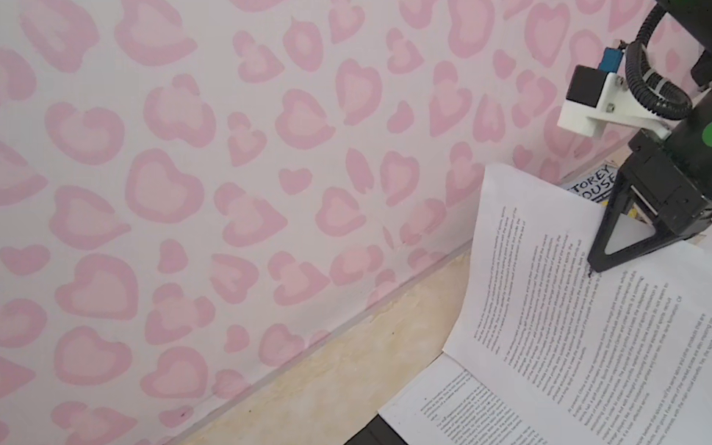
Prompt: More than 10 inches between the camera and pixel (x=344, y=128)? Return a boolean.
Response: true

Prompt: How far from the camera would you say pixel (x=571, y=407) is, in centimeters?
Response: 41.6 centimeters

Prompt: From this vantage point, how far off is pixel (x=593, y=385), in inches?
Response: 15.7 inches

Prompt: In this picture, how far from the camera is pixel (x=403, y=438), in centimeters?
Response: 47.7 centimeters

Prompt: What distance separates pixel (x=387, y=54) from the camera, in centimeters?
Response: 60.1 centimeters

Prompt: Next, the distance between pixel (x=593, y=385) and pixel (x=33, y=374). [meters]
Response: 0.575 meters

